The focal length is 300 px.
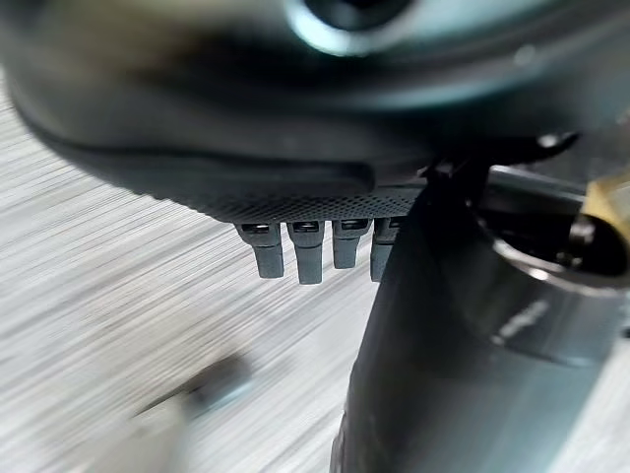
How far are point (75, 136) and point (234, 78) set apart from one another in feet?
0.117

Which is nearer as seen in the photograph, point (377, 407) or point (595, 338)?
point (595, 338)

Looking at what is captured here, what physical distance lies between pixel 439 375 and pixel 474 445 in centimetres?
1.8

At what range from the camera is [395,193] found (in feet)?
0.265

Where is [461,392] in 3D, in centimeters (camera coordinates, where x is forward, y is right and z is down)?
(6.3, 2.8, 3.0)

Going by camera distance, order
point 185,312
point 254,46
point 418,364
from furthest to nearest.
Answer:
1. point 185,312
2. point 418,364
3. point 254,46

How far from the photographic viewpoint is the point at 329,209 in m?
0.089

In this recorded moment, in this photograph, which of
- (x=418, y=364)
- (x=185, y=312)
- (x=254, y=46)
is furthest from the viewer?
(x=185, y=312)

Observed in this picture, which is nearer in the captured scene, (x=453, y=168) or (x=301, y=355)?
(x=453, y=168)

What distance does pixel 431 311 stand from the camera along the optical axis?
64mm

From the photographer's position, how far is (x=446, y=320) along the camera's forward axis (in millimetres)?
62

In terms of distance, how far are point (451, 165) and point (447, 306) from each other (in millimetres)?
30

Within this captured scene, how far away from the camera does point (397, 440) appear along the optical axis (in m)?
0.074

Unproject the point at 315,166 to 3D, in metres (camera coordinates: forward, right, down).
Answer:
(0.067, -0.003, -0.018)

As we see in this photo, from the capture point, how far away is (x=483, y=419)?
0.206 feet

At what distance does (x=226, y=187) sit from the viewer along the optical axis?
7.2cm

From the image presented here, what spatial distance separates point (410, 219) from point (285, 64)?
4.1 centimetres

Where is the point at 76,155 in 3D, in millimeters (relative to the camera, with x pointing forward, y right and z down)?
(62, -53, -19)

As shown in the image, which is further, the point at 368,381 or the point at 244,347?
the point at 244,347

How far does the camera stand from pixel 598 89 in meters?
0.050

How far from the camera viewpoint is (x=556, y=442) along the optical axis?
0.219 feet
